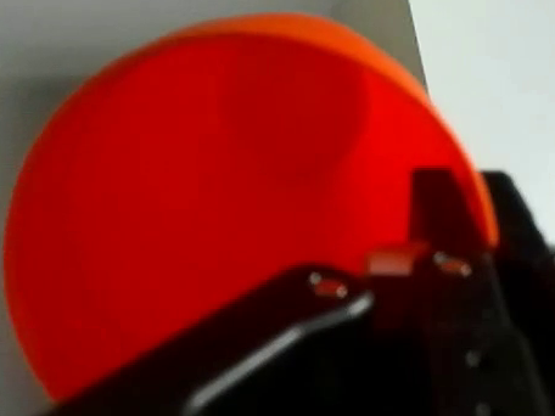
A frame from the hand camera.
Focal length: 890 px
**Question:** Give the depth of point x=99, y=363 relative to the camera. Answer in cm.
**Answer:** Around 19.4 centimeters.

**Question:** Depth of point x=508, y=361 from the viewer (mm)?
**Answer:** Around 99 millimeters.

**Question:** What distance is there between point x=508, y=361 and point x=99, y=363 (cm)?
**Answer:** Around 11.5 centimeters.

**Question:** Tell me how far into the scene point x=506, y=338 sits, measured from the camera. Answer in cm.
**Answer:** Around 10.4 centimeters.

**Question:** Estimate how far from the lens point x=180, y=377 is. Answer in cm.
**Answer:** Around 10.2 centimeters.

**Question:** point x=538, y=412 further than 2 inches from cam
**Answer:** Yes.

